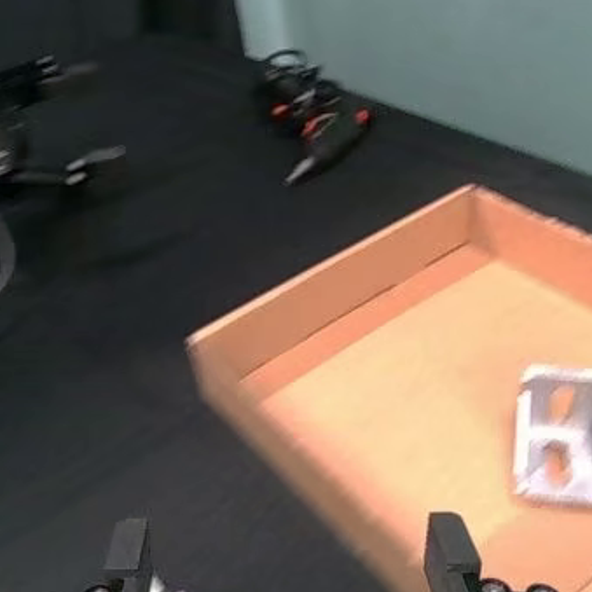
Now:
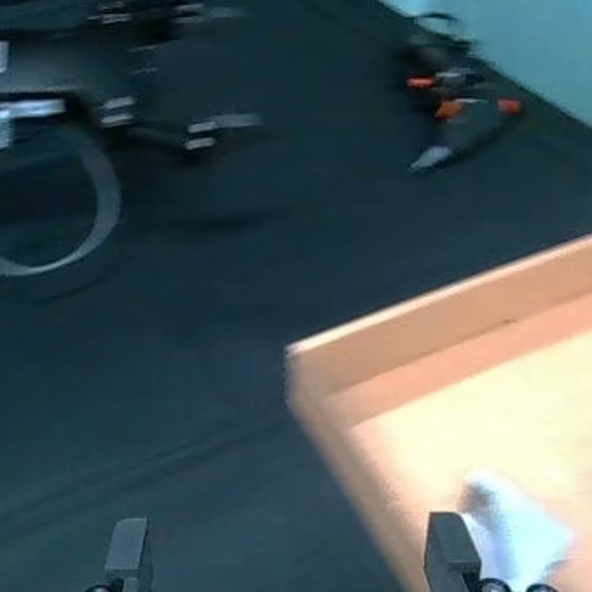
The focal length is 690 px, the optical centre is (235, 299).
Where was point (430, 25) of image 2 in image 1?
[280, 61]
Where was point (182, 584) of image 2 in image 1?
hidden
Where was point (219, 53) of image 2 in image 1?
[101, 121]
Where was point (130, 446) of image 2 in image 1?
[60, 460]
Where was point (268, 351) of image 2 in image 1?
[177, 355]
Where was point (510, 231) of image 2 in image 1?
[379, 216]
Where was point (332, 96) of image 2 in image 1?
[208, 138]
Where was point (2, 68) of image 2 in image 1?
out of view
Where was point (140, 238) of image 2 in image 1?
[48, 286]
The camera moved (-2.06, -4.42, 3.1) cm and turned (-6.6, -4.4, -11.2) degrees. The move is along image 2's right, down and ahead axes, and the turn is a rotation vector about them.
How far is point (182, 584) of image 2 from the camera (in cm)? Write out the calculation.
Same point in image 1: hidden, so can't triangulate
Estimated depth ≈ 27.3 cm
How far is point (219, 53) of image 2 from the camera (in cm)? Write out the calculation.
Same point in image 1: (101, 121)
Lens distortion: small
Without the rotation = (101, 121) rotated by (6.6, 4.4, 11.2) degrees = (197, 17)
Shift in y = 17 - 53 = -36 px
Pixels from centre = 17 - 299 = -282 px
Depth = (focal length · move down - pixels from centre · move ahead) / shift = (690 · (-4.42) - (-282) · 3.1) / (-36) = (-3049.8 - (-874.2)) / (-36) = -2175.6 / (-36) = 60.4 cm
